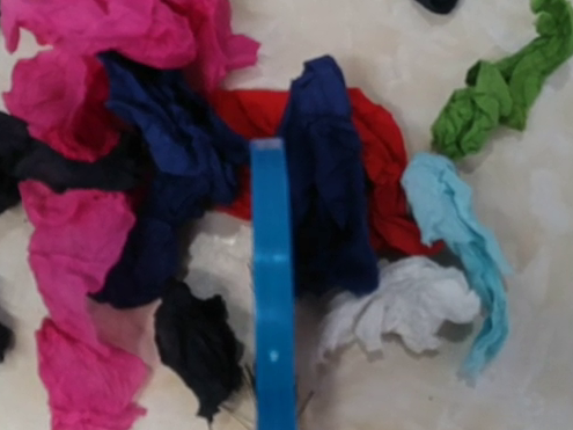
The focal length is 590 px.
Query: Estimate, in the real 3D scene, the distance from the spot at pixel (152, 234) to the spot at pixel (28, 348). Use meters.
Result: About 0.067 metres, straight-line.
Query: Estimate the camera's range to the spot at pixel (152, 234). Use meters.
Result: 0.196 metres.
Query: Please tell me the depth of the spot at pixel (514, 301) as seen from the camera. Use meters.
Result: Looks like 0.206 metres.
